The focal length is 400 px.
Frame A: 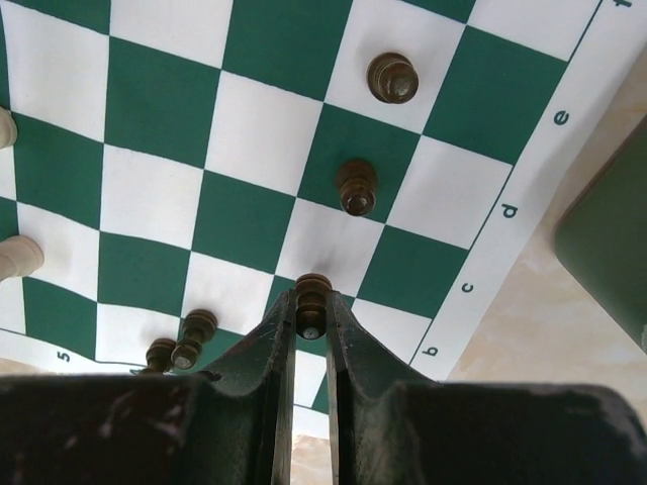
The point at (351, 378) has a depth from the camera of 7.2 centimetres.
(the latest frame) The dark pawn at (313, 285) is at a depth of 15.5 centimetres.
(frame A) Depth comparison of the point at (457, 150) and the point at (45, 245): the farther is the point at (45, 245).
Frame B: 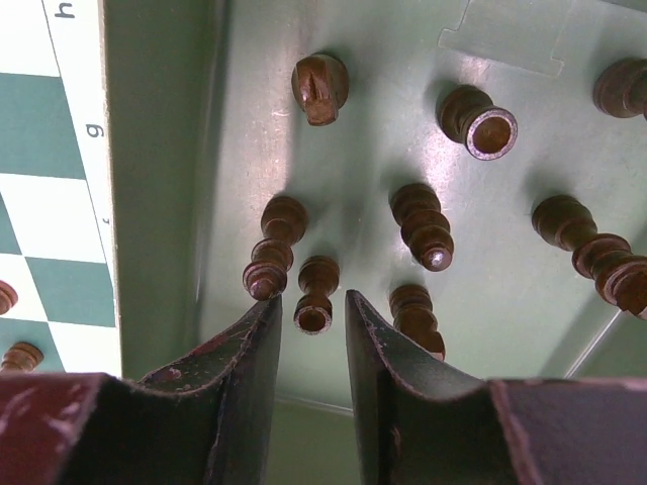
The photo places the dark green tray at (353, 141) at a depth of 13.8 centimetres.
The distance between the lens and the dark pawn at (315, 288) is 15.0 centimetres.
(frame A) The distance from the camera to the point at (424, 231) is 16.0 centimetres.
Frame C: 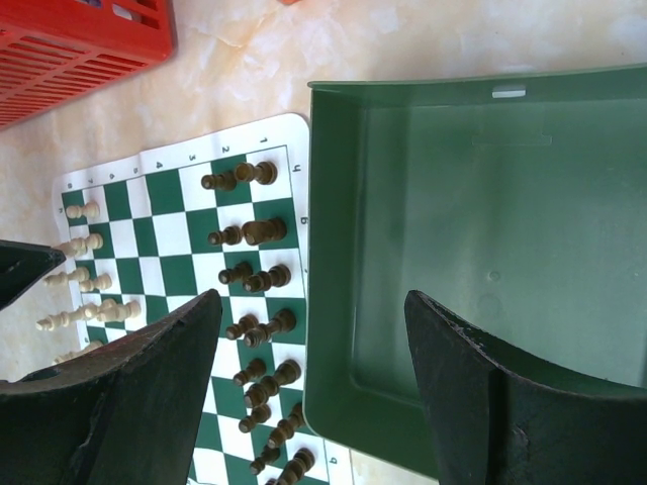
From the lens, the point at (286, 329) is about 29.3 centimetres away.
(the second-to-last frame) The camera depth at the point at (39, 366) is 20.2 centimetres.
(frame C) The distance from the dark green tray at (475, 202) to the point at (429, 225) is 3.0 centimetres.
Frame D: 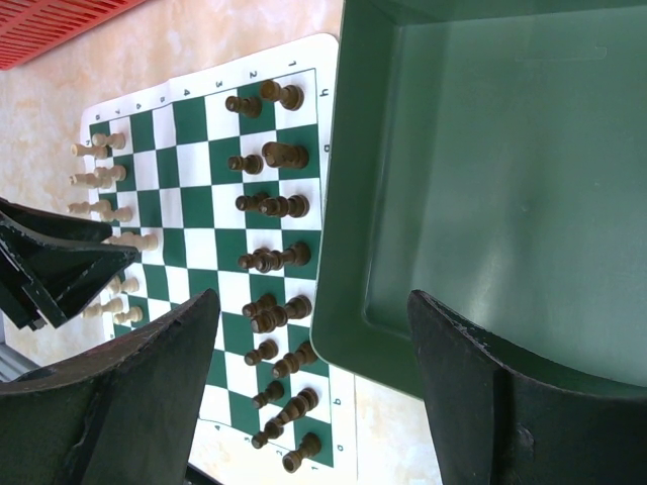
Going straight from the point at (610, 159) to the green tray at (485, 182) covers 5.7 centimetres.
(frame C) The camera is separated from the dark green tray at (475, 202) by 22.7 centimetres.
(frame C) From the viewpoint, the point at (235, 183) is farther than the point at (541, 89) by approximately 12.2 centimetres.
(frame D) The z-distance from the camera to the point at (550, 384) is 6.9 centimetres.
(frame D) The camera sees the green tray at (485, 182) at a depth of 22.0 centimetres.
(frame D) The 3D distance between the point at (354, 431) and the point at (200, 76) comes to 30.8 centimetres.
